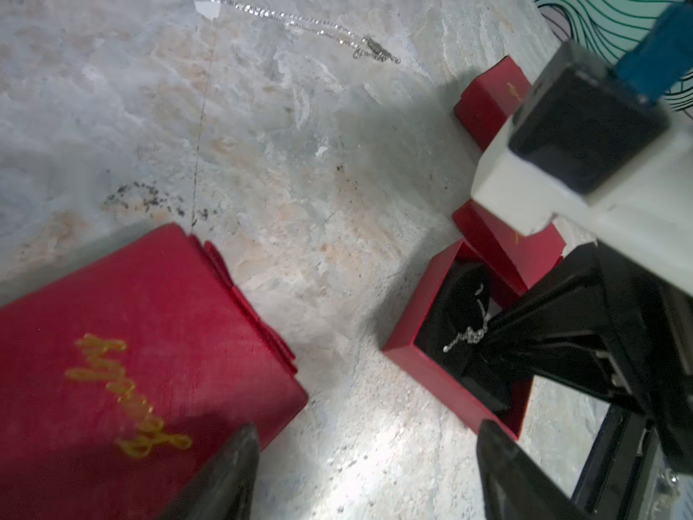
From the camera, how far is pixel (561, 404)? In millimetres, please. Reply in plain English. 217 millimeters from the camera.
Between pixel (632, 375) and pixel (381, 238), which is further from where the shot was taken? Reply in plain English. Farther: pixel (381, 238)
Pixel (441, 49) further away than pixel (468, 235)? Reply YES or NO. YES
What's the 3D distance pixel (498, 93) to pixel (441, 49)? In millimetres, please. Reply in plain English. About 94 millimeters, straight-line.
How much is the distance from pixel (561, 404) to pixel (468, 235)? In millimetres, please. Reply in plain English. roughly 145 millimeters
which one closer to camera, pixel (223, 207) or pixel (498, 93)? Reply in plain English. Pixel (223, 207), it seems.
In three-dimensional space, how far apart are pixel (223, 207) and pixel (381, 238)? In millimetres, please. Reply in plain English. Roughly 97 millimeters in a straight line.
